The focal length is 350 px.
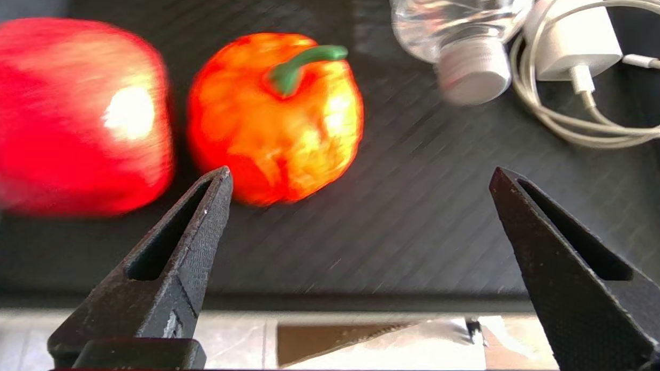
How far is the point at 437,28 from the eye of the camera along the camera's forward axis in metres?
0.18

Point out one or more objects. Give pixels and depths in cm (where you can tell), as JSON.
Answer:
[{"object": "clear bottle", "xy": [461, 30]}, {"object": "white charger", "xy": [577, 36], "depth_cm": 19.6}]

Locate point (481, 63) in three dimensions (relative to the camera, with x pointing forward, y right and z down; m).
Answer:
(0.165, 0.073, -0.059)

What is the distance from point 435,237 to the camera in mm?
184

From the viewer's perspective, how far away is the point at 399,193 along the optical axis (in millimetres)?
190

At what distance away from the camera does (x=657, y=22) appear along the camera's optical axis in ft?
0.70

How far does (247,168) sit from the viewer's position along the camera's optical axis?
0.483ft

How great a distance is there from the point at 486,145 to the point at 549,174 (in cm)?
4.1

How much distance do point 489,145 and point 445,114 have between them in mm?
32

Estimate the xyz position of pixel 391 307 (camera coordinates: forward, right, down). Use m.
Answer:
(0.168, 0.030, 0.059)

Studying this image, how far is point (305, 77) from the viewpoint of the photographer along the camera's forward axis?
0.15m

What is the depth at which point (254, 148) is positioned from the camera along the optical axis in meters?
0.14

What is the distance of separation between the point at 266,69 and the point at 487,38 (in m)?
0.11

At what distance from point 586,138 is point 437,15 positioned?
11.5cm

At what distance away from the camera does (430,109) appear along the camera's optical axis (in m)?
0.21
